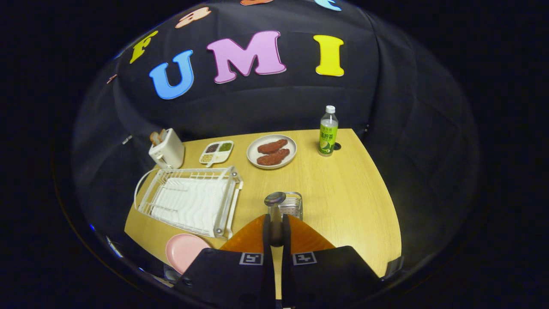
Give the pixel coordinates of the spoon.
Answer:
(275, 200)

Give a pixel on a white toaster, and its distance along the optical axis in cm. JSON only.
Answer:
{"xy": [167, 150], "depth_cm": 47.7}

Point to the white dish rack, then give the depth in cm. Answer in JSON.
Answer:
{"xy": [188, 199], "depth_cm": 41.5}

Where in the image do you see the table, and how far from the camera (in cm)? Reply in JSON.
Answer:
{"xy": [343, 193], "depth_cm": 39.8}

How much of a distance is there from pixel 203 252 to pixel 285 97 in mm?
727

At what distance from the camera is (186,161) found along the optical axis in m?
0.59

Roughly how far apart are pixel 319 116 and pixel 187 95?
751 mm

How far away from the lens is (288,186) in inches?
17.54

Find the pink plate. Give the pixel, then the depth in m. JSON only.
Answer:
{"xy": [185, 250], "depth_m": 0.264}

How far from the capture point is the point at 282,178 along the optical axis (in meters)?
0.47

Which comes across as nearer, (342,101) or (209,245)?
(209,245)

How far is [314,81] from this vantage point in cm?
58.0

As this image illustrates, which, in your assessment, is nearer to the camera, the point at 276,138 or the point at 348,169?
the point at 348,169

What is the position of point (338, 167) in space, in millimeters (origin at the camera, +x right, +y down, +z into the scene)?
(220, 30, 482)

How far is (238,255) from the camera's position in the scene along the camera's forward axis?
0.200 ft

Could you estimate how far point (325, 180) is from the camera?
0.45 meters

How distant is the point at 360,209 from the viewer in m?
0.34

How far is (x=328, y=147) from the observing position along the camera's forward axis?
0.49 metres

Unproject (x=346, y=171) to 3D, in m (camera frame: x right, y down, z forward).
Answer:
(0.246, 0.045, 0.464)

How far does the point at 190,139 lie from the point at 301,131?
693 mm

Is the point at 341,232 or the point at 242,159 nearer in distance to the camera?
the point at 341,232

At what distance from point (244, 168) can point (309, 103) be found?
49.9cm

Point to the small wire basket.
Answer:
[291, 206]
